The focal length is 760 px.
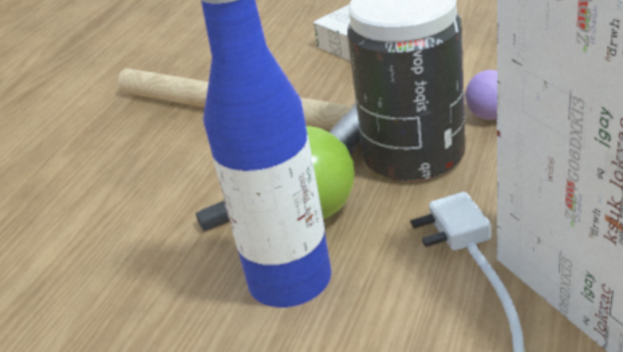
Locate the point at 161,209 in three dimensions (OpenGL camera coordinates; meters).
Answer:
(-0.121, -0.027, -0.626)

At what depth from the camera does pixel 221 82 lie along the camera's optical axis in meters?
0.43

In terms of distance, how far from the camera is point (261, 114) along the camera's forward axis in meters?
0.43

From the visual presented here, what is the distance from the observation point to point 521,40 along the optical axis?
403 mm

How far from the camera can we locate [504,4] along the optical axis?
0.41m

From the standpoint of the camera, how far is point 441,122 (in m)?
0.57

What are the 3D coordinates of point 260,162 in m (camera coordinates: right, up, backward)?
(-0.029, 0.008, -0.446)

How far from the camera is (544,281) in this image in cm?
47.7

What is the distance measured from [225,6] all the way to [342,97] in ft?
1.10

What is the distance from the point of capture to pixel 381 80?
55.3cm

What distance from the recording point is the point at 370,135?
595mm

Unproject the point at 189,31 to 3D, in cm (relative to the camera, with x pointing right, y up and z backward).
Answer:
(-14.2, 17.0, -90.1)

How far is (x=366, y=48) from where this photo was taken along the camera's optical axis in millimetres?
545

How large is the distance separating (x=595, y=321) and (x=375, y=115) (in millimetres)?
222
